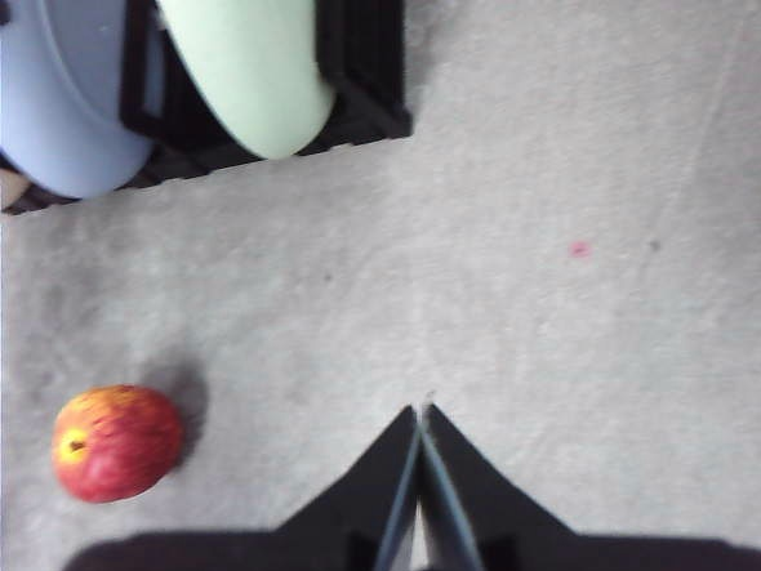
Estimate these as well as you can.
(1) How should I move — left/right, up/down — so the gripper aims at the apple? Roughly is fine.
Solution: 7 inches left and 5 inches down.
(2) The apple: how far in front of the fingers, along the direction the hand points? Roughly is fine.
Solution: 8 inches.
